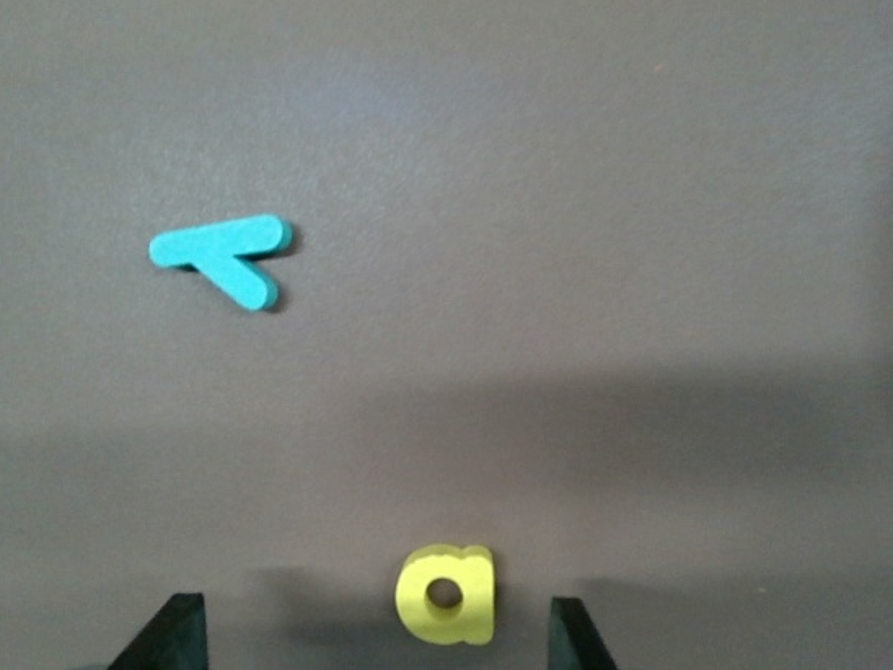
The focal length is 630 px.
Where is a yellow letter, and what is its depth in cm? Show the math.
Pixel: (465, 621)
Opposite edges: (445, 545), (445, 644)
Apparent size = 644 - 545 = 99 px
True size ~ 2.5 cm
Depth = focal length * true size / apparent size = 630 * 2.5 / 99 = 15.9 cm
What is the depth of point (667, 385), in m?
0.154
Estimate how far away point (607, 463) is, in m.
0.159
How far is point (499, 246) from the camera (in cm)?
15.5
